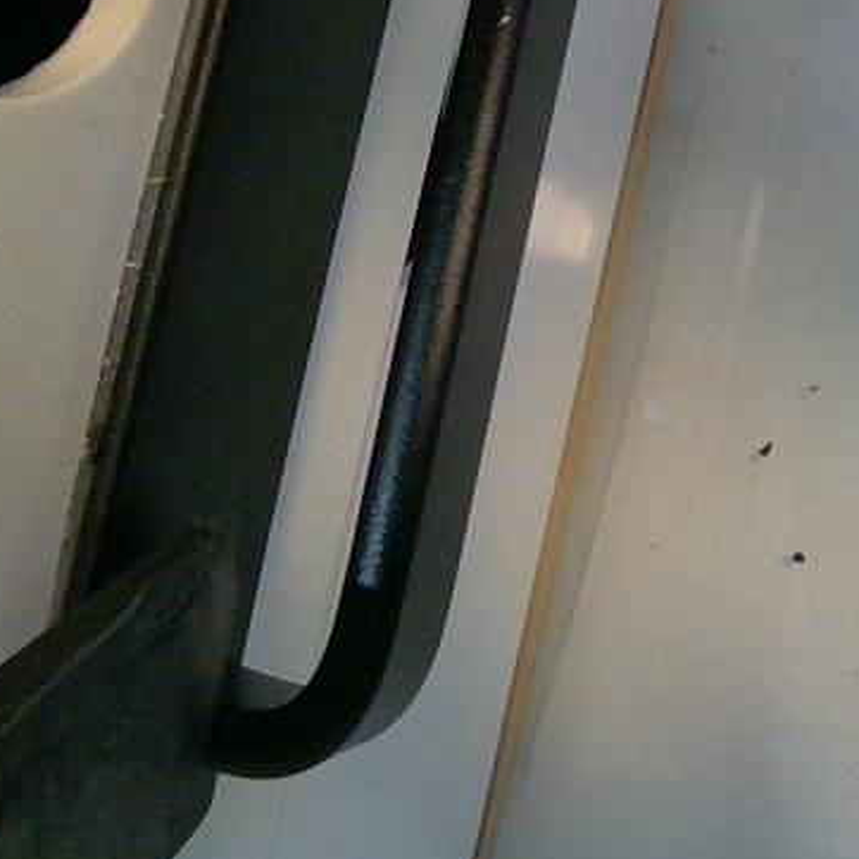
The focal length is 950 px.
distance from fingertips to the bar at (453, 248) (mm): 37
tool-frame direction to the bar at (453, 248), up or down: up
